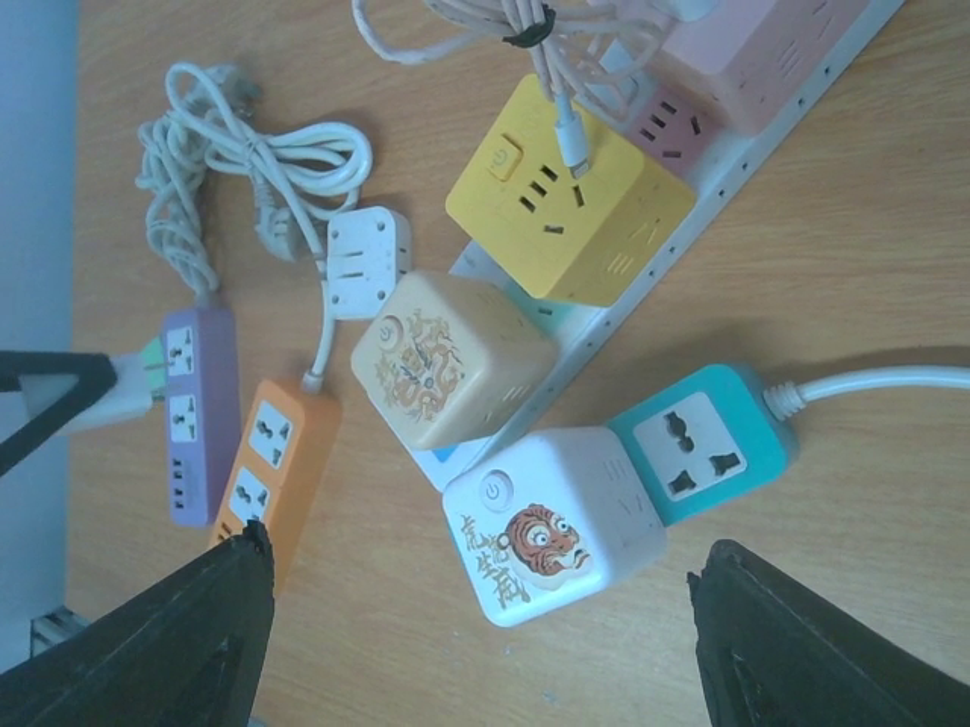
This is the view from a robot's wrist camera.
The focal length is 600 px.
> If a robot misplaced the purple power strip @ (203, 417) onto the white plug @ (369, 241)'s location, which direction in the image fixes it, right or left?
left
> Filling the blank in 'the purple power strip @ (203, 417) is to the ___ of the white plug @ (369, 241)', which word makes it false, right or left?
right
> Does the white power strip @ (581, 329) fall short of being as close to the camera as the purple power strip @ (203, 417)?
no
> If you spun the picture half a turn, which of the purple power strip @ (203, 417) or the white plug @ (369, 241) would sit lower in the frame?
the white plug
> Would the white power strip @ (581, 329) need a longer hook than the purple power strip @ (203, 417) to pull it in to the camera?
no
